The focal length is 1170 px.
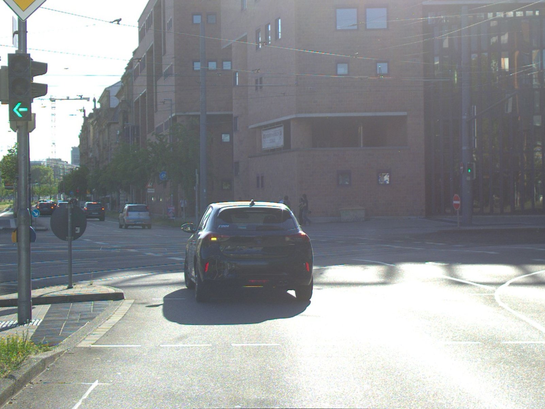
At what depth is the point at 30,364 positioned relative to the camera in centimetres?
959

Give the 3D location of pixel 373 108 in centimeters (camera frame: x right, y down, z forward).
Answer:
(609, -578, 7043)

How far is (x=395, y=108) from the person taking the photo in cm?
7037

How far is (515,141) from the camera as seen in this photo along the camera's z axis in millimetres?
68282

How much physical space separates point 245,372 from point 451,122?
61614 millimetres

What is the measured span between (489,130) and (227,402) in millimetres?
62096

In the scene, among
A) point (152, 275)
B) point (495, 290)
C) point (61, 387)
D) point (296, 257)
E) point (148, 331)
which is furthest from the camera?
point (152, 275)

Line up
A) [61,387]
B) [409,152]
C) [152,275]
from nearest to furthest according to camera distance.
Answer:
[61,387]
[152,275]
[409,152]

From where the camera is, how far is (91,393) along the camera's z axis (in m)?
8.90

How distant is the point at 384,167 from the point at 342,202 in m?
3.30

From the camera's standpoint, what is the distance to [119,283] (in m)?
21.6

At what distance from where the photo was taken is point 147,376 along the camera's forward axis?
9682mm

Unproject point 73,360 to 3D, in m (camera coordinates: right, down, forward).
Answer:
(-1.81, 1.40, 10.58)

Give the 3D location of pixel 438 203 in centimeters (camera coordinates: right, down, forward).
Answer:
(1013, -4, 7122)

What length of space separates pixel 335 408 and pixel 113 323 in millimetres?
5828

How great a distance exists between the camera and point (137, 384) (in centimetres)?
926

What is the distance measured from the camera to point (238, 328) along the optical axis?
13.2 m

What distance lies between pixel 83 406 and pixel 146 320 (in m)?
5.88

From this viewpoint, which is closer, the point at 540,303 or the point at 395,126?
the point at 540,303

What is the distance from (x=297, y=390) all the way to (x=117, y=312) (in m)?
6.51

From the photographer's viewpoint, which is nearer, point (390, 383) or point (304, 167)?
point (390, 383)

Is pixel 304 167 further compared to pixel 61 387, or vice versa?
pixel 304 167

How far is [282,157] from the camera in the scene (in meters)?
76.3
